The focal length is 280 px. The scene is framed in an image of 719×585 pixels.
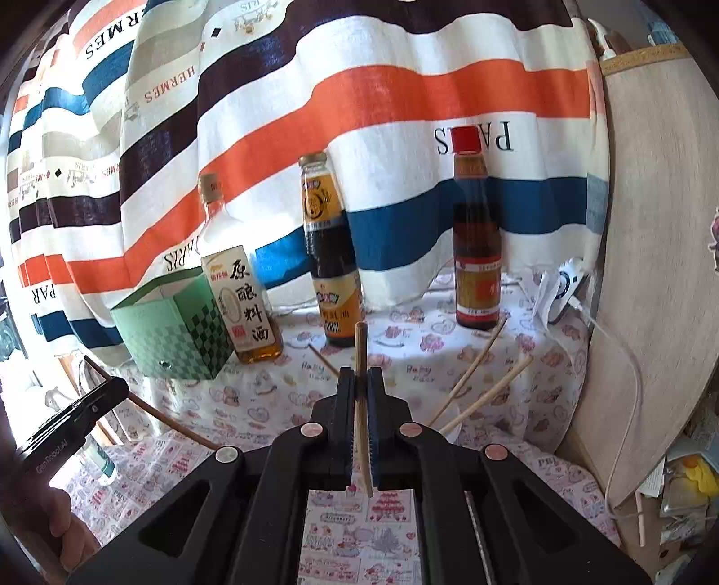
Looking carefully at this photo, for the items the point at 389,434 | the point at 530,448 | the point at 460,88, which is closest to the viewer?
the point at 389,434

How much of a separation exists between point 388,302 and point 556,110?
0.311m

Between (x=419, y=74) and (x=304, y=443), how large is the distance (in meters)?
0.360

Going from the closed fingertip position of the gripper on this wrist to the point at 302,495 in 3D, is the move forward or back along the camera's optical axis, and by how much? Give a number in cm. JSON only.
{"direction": "back", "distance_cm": 7.2}

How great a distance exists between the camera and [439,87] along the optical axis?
0.250 m

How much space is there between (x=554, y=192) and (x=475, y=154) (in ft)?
0.359

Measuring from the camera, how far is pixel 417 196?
0.854 feet

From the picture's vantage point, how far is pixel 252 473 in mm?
63

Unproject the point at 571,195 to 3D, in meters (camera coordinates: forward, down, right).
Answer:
(0.249, -0.136, 0.266)

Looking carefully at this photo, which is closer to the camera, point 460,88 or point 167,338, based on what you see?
point 460,88

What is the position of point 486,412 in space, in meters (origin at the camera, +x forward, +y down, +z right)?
(0.352, 0.160, 0.187)

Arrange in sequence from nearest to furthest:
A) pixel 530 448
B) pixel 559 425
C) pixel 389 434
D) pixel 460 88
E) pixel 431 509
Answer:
pixel 431 509, pixel 389 434, pixel 460 88, pixel 530 448, pixel 559 425

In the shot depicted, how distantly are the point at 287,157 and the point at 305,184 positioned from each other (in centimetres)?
5.3

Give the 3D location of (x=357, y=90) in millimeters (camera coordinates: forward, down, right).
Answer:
(195, -192, -2)

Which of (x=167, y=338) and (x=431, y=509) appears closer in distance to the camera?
(x=431, y=509)

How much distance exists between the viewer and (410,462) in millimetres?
70

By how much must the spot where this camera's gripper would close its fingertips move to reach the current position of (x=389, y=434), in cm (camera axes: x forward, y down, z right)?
(-5.1, 0.4, 0.8)

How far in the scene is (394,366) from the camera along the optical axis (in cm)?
32.6

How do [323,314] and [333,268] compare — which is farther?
[323,314]

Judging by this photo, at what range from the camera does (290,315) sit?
43.6cm

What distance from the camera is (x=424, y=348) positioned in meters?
0.330

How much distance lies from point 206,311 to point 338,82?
32.3cm

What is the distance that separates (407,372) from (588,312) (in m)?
0.268

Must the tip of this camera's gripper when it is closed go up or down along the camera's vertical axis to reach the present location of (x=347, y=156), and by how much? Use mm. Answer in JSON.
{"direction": "up", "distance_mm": 174}

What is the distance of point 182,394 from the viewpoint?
0.373 m

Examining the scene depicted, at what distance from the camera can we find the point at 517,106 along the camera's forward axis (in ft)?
0.643

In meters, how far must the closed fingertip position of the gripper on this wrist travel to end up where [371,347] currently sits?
0.224
